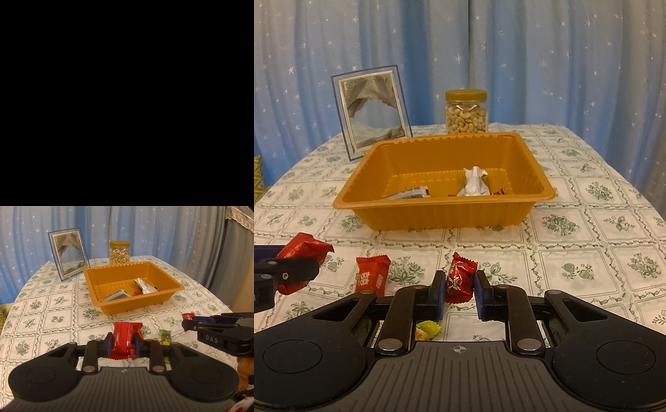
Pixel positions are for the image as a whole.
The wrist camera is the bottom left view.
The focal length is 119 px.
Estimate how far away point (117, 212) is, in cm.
58.1
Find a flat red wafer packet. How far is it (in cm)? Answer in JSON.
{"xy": [125, 340], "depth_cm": 13.7}
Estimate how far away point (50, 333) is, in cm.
24.8
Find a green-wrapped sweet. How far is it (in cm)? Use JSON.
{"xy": [165, 336], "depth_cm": 24.5}
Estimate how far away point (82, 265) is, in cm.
50.1
